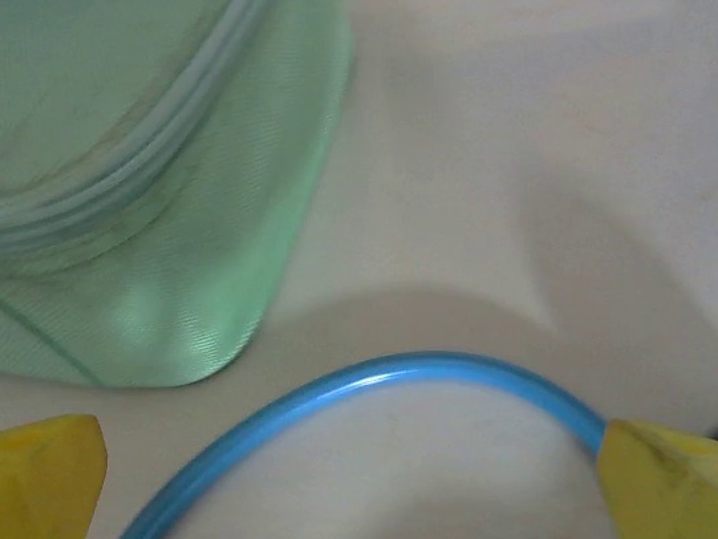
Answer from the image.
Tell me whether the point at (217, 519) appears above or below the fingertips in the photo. below
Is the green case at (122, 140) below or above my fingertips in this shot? above
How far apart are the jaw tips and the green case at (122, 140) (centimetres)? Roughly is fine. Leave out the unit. 8
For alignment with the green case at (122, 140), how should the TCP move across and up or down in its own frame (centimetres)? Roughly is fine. left: 5 and up: 4
